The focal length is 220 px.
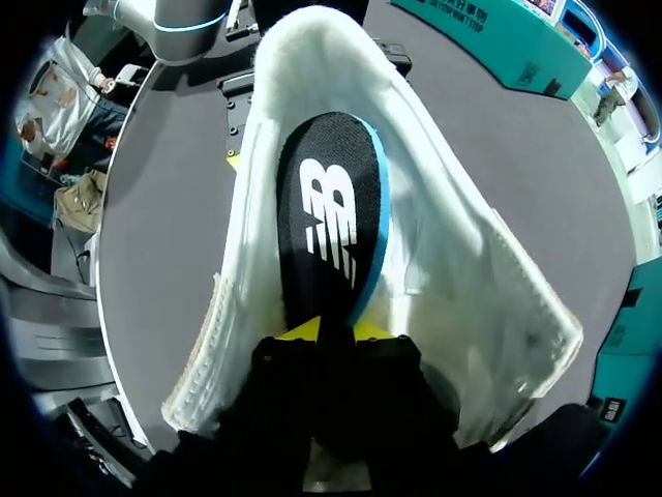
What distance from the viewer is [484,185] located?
151 millimetres

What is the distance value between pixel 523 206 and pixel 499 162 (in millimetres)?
48

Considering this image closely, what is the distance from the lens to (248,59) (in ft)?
0.723

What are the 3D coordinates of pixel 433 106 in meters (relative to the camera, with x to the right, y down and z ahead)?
(0.098, -0.132, 0.174)

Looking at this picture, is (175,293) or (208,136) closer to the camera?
(175,293)

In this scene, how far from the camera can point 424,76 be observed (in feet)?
0.613

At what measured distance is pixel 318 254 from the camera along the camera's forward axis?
0.110m

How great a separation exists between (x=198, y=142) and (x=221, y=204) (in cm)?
9.4

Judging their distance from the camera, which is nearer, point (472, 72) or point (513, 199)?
point (513, 199)

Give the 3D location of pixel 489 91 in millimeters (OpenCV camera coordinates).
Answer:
(196, -188, 180)

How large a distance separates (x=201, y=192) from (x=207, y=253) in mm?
59

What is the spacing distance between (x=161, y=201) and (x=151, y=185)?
0.126 ft

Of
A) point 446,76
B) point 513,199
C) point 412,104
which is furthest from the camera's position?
point 446,76

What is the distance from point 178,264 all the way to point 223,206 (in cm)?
6.7

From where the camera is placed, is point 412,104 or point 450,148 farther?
point 450,148

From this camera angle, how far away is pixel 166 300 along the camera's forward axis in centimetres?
14.7

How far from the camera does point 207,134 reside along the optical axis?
186 mm

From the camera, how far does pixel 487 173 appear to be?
154 millimetres

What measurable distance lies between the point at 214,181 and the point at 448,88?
0.263 m

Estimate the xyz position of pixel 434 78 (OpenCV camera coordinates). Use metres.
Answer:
(0.115, -0.187, 0.186)

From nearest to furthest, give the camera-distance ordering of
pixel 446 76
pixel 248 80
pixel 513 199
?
pixel 248 80 < pixel 513 199 < pixel 446 76

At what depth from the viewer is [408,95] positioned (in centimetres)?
6.8

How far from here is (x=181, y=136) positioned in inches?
7.55
